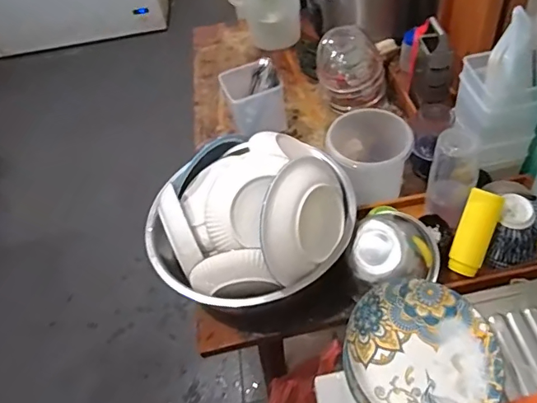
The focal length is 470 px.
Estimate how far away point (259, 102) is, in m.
1.153
